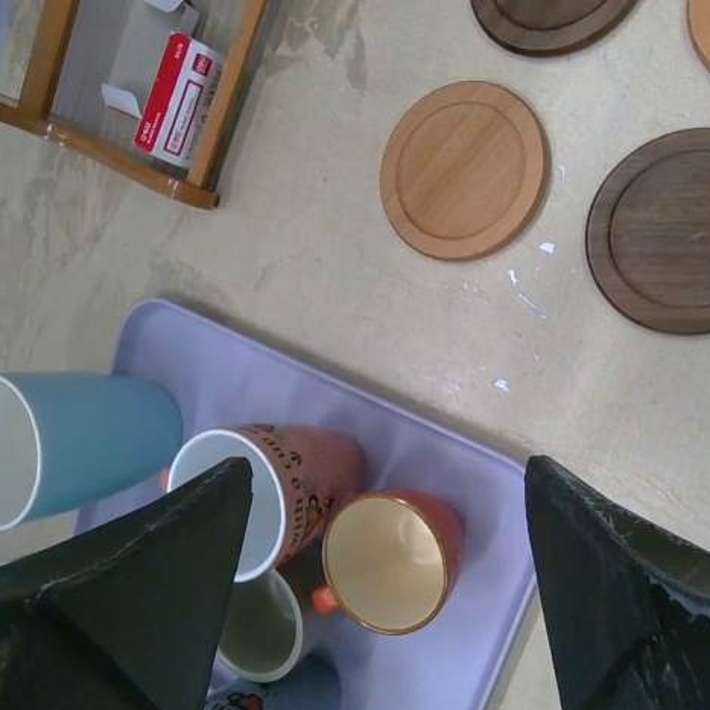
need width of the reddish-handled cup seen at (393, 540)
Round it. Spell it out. seven centimetres
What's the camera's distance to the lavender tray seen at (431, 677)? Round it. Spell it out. thirty-two centimetres
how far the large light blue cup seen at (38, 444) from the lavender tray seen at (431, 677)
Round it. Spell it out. twenty-four centimetres
